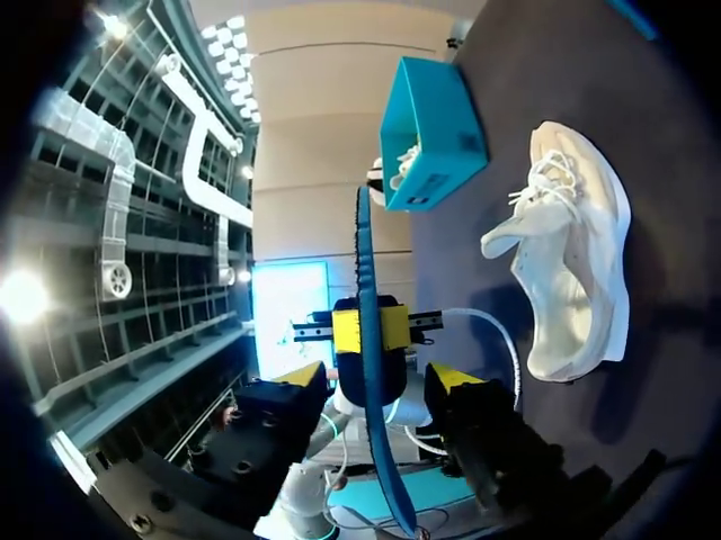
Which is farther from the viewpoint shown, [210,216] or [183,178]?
[210,216]

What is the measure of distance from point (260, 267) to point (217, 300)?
5247 millimetres

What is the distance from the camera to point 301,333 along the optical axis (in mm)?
200

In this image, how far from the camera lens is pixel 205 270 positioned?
16.658ft

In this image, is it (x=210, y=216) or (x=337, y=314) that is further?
(x=210, y=216)

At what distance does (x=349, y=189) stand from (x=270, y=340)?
57.69 inches

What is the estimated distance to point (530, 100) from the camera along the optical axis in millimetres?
228

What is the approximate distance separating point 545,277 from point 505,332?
21.1cm

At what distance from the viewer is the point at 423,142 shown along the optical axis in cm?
36.2

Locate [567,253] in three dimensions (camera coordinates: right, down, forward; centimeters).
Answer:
(14.9, -1.8, 14.1)

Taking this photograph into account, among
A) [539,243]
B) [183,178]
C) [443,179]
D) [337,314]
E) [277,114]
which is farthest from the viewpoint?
[183,178]

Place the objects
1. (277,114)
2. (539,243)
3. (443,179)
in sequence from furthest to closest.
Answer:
(277,114) → (443,179) → (539,243)

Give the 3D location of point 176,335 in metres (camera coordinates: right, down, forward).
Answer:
(-4.527, 1.338, 3.826)

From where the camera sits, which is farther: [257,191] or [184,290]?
[184,290]

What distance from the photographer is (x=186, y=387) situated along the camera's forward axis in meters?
3.583

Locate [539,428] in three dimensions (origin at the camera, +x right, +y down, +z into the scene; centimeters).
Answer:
(26.4, 24.6, 25.8)

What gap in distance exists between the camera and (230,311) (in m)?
5.765

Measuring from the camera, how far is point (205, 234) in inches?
192.45

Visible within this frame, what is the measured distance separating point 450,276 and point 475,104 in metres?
0.443

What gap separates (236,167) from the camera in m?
5.016

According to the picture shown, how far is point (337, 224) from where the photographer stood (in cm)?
201.5

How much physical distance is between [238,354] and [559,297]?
7.564 m

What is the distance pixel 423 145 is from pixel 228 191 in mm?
6413
